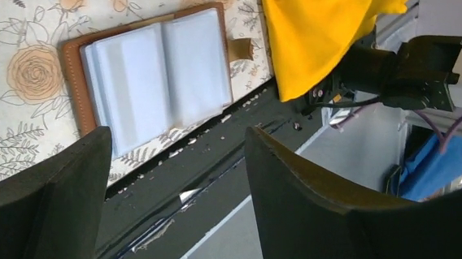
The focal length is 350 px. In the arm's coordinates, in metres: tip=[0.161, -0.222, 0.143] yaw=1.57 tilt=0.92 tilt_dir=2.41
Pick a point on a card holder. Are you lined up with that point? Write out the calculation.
Card holder: pixel (151, 77)
Where the gripper would land if lowered straight down: (57, 77)
Offset right in the picture ≈ 0.073 m
Offset up in the picture ≈ -0.009 m
Picture right, in the arm's axes = (cos(yaw), sin(yaw)) = (cos(1.57), sin(1.57)) = (0.001, 1.000)
Picture up, in the arm's axes = (-sin(yaw), cos(yaw)) = (-1.000, 0.001)
Move = offset right * picture right + offset up * picture up = 0.073 * (0.001, 1.000) + (-0.009) * (-1.000, 0.001) = (0.009, 0.073) m
Goal = tip + move = (0.161, -0.222) + (0.009, 0.073) = (0.170, -0.149) m
Length of the move = sqrt(0.009^2 + 0.073^2) = 0.074 m
Lined up (within 0.02 m)? 0.074 >= 0.02, so no
